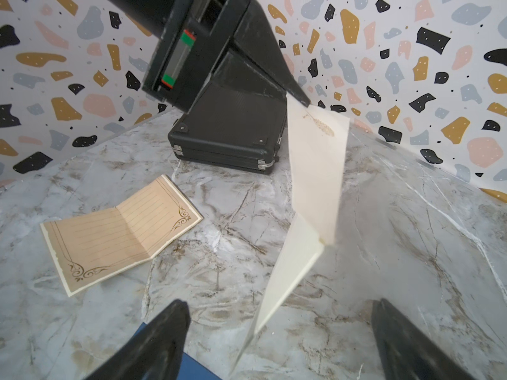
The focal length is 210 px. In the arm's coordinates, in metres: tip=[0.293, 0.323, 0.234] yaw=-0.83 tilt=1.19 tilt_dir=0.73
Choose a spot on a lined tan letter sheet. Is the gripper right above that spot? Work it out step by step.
Lined tan letter sheet: at (113, 237)
Where the gripper would land: (278, 362)
Gap right in the picture ≈ -0.258 m
Gap up in the picture ≈ 0.139 m
Picture right, in the arm's axes = (cos(yaw), sin(yaw)) = (cos(-0.83), sin(-0.83)) = (0.675, -0.738)
Picture up, in the arm's axes = (-sin(yaw), cos(yaw)) = (0.738, 0.675)
Move = gap right × picture right + gap up × picture up = -0.258 × (0.675, -0.738) + 0.139 × (0.738, 0.675) = (-0.072, 0.284) m
Goal = tip + move = (0.293, 0.323) + (-0.072, 0.284) = (0.221, 0.607) m
Distance to move = √((-0.072)² + 0.284²) = 0.293 m
Lined up (within 0.02 m)? 0.293 ≥ 0.02, so no
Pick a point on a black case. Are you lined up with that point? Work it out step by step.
Black case: at (229, 131)
Where the gripper would land: (278, 362)
Gap right in the picture ≈ -0.103 m
Gap up in the picture ≈ 0.326 m
Picture right, in the arm's axes = (cos(yaw), sin(yaw)) = (cos(-0.83), sin(-0.83)) = (0.675, -0.738)
Picture up, in the arm's axes = (-sin(yaw), cos(yaw)) = (0.738, 0.675)
Move = gap right × picture right + gap up × picture up = -0.103 × (0.675, -0.738) + 0.326 × (0.738, 0.675) = (0.171, 0.296) m
Goal = tip + move = (0.293, 0.323) + (0.171, 0.296) = (0.464, 0.619) m
Distance to move = √(0.171² + 0.296²) = 0.342 m
Lined up (within 0.02 m)? 0.342 ≥ 0.02, so no
